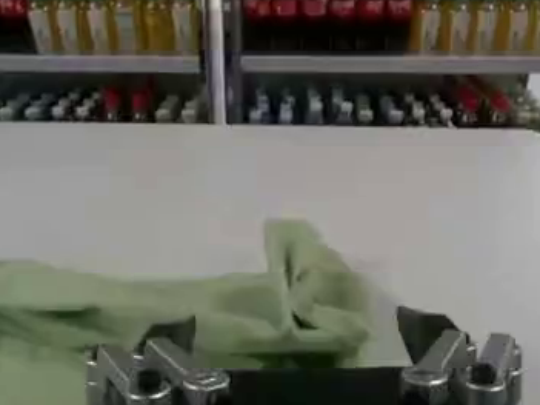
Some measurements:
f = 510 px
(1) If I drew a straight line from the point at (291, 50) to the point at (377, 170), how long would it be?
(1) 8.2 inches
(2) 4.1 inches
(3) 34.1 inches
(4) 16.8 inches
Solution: 3
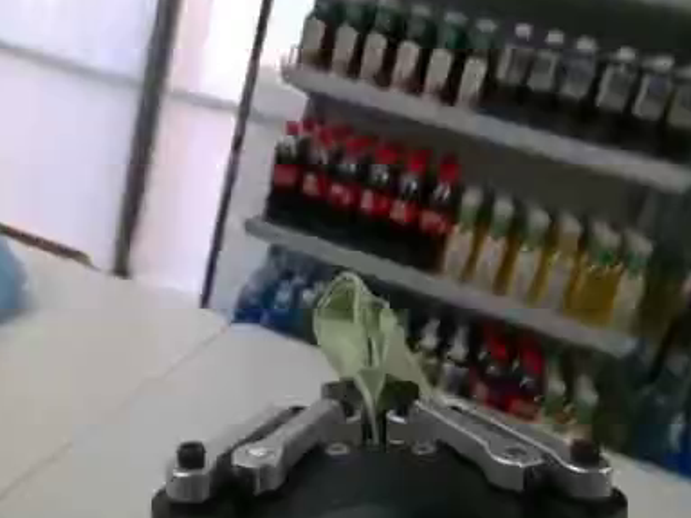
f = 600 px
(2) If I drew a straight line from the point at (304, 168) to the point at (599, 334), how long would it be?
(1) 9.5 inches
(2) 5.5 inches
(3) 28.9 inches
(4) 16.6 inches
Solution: 3
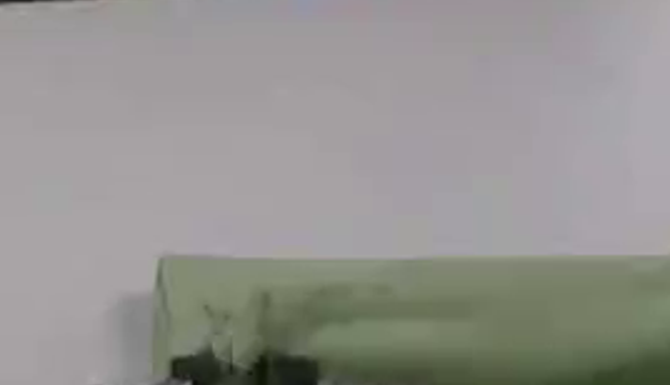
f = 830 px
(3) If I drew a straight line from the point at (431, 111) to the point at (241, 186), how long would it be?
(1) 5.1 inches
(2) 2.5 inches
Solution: 1
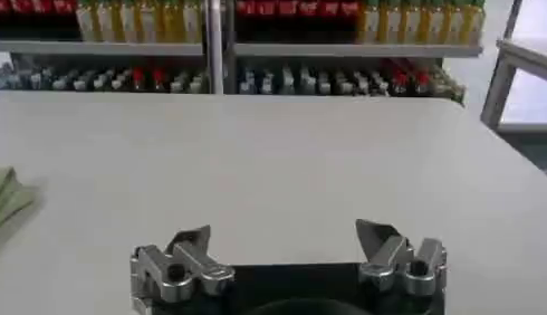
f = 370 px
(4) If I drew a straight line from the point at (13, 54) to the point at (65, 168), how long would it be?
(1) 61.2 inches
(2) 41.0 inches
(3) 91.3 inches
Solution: 1
